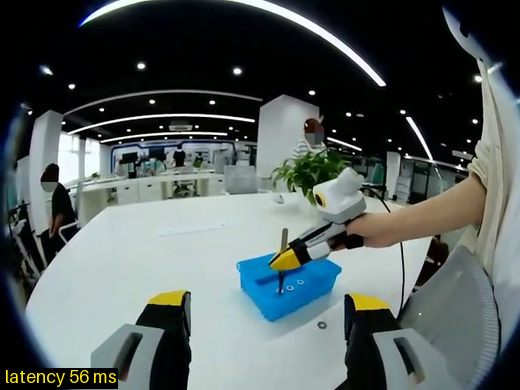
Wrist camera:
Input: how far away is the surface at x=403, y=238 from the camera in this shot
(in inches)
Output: approx. 8.4 inches
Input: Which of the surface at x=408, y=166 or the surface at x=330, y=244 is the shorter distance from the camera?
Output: the surface at x=330, y=244
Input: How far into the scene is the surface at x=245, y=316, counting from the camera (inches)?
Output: approx. 9.4 inches
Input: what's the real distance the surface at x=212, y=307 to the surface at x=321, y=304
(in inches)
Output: approx. 7.6 inches
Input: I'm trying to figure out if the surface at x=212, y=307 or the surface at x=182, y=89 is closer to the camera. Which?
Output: the surface at x=212, y=307
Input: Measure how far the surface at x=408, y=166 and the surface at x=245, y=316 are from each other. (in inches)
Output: approx. 240.2 inches
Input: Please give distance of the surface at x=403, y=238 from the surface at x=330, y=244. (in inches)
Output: approx. 5.0 inches
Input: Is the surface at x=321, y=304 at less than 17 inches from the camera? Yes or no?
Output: yes
